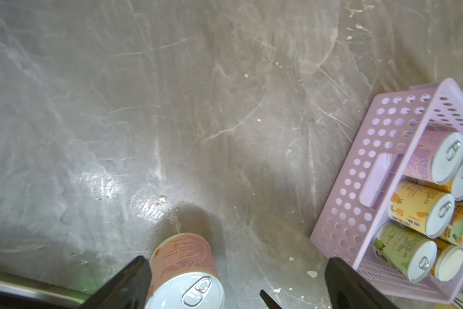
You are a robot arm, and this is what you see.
how far is the pink-labelled can near (436, 159) off the gripper centerline, left or right (millimeters)? Just the number. Positive means right. Answer: +296
What forward advance puts the fingertips level with the pink-labelled can near (436, 159) (millimeters)? Just the number. Answer: 182
